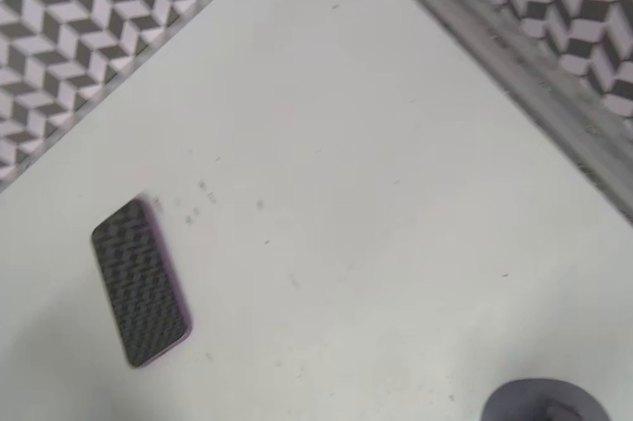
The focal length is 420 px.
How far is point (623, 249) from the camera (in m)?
0.292
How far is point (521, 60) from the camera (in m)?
0.371
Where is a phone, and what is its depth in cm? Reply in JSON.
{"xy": [137, 271], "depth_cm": 40.4}
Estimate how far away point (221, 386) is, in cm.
35.9
